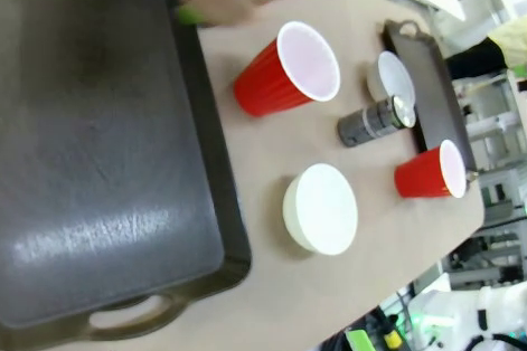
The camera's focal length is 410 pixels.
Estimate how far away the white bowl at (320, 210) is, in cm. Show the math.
True span: about 11.8 cm
Opposite edges: (320, 163), (320, 253)
Span in pixels = 253 - 163 = 90 px
Distance from the camera = focal length * true span / span in pixels = 410 * 11.8 / 90 = 53.8 cm
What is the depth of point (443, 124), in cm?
81.9
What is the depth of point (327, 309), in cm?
53.3
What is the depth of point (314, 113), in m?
0.600
